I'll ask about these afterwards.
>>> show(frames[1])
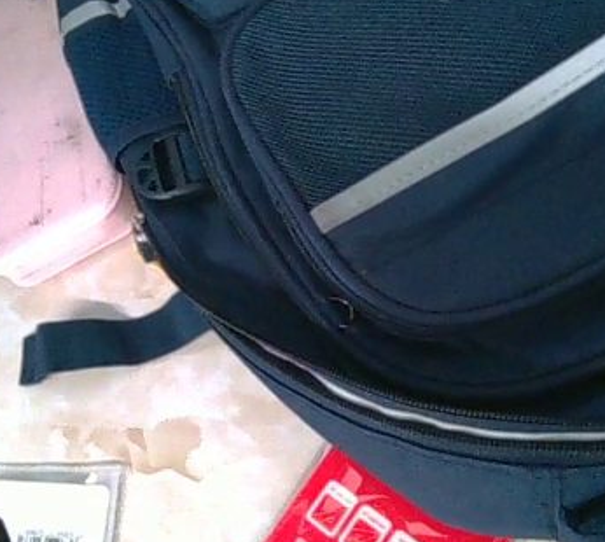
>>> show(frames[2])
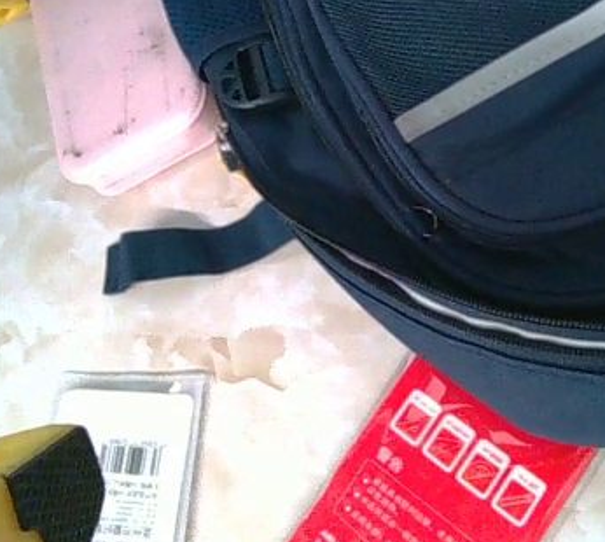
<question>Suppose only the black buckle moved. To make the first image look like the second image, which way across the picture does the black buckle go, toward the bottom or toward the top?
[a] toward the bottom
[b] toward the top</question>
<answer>[b] toward the top</answer>
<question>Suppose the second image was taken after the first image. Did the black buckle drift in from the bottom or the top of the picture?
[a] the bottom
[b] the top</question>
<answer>[a] the bottom</answer>
